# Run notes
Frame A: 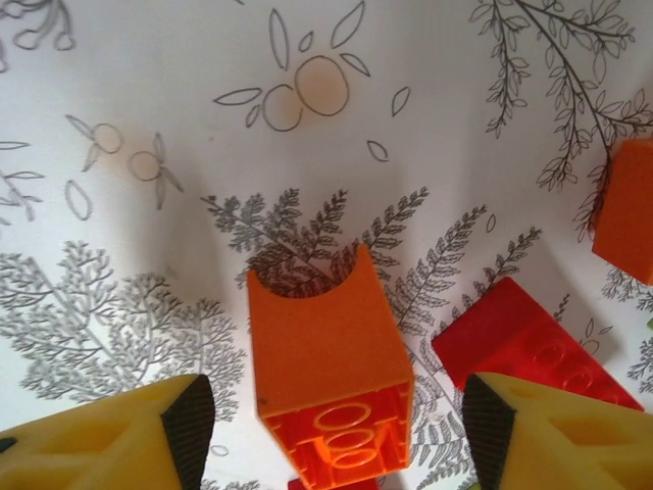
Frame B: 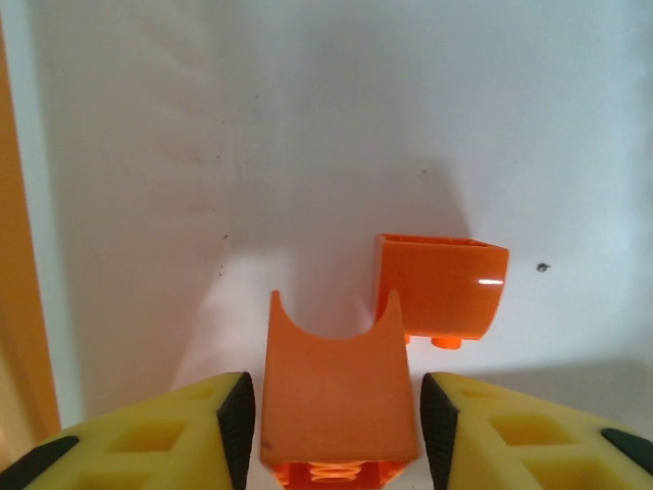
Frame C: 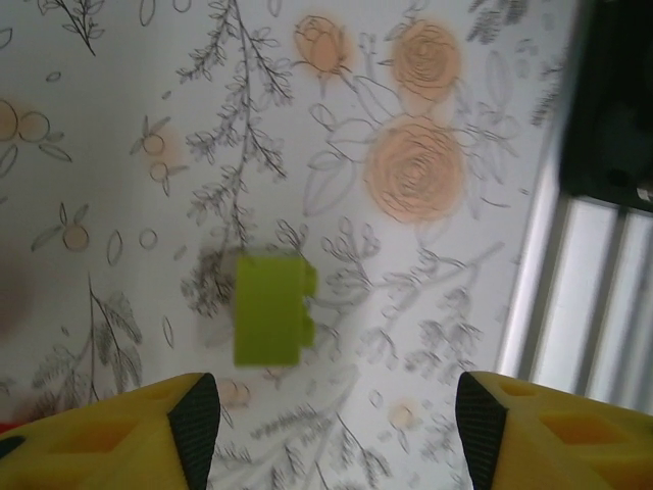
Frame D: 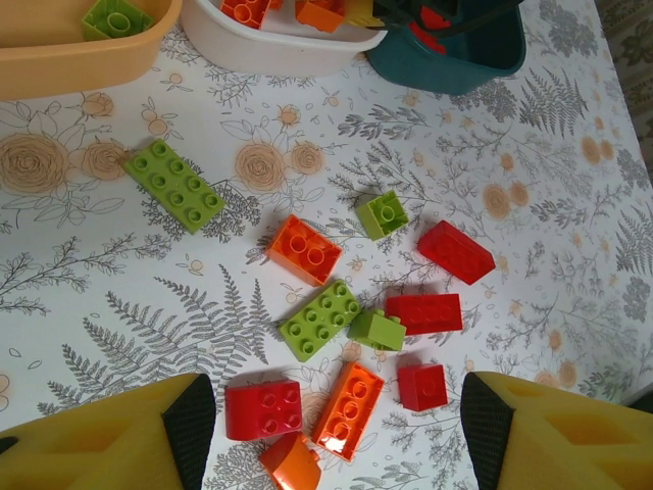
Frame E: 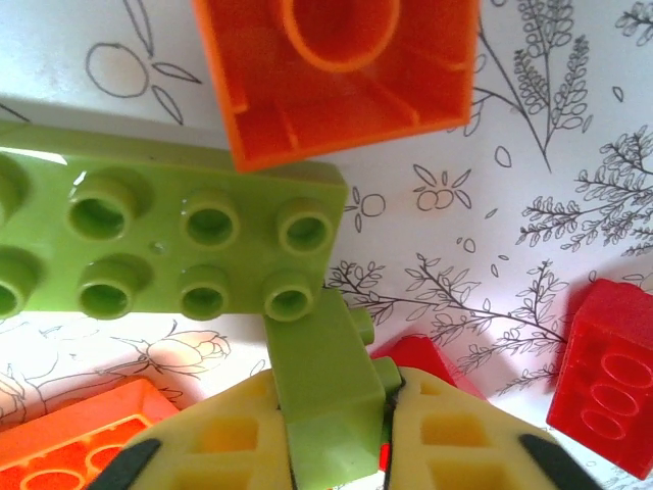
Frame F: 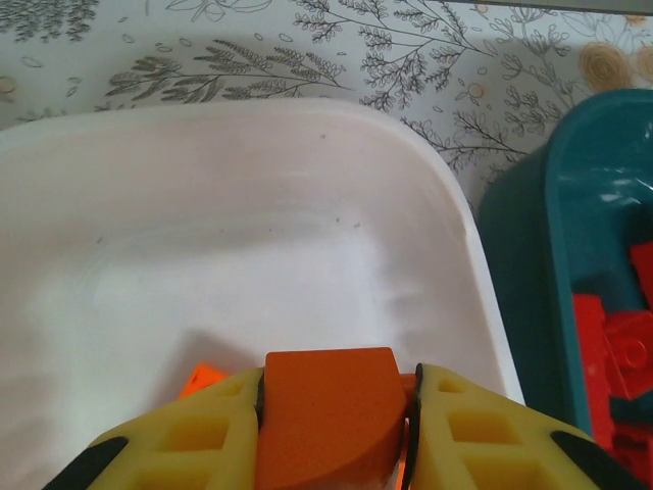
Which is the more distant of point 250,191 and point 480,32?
point 480,32
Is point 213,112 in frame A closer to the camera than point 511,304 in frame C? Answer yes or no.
yes
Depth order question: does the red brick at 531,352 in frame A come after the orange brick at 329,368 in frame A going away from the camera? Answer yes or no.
yes
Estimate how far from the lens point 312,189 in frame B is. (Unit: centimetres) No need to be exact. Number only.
13
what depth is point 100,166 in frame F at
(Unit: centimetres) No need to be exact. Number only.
12
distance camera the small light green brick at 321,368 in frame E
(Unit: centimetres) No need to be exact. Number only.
8
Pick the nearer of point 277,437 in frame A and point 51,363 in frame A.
point 277,437 in frame A
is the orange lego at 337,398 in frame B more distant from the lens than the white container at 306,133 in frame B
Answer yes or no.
no
